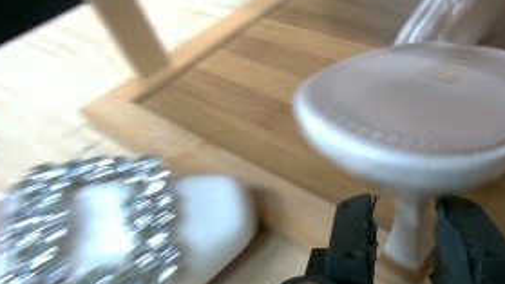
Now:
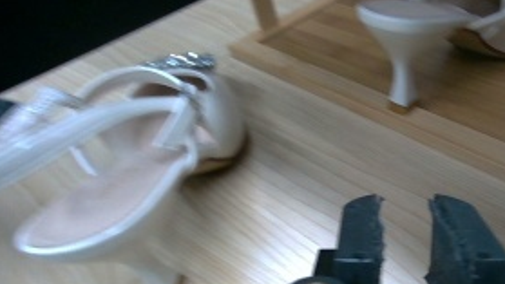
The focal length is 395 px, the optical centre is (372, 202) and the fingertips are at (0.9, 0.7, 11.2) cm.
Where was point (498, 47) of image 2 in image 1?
out of view
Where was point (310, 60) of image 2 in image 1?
[224, 141]
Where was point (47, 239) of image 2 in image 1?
out of view
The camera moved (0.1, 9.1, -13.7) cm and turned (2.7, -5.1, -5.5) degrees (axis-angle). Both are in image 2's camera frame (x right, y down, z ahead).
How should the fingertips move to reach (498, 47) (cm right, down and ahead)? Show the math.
Match in image 1: out of view, so can't triangulate
Depth ≈ 28.0 cm
Right of the camera = (x - centre x) · depth / focal length = (498 - 372) · 28.0 / 395 = 8.9 cm
Down from the camera = (y - centre y) · depth / focal length = (47 - 202) · 28.0 / 395 = -11.0 cm
Offset = (right, down, depth) - fingertips = (8.9, -11.0, 28.0) - (0.9, 0.7, 11.2) = (8.0, -11.7, 16.8) cm
Between the fingers? no
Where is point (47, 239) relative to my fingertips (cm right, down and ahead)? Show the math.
Match in image 1: out of view, so can't triangulate
Depth ≈ 14.3 cm
Right of the camera = (x - centre x) · depth / focal length = (47 - 372) · 14.3 / 395 = -11.8 cm
Down from the camera = (y - centre y) · depth / focal length = (239 - 202) · 14.3 / 395 = 1.3 cm
Offset = (right, down, depth) - fingertips = (-11.8, 1.3, 14.3) - (0.9, 0.7, 11.2) = (-12.7, 0.6, 3.1) cm
Between the fingers? no
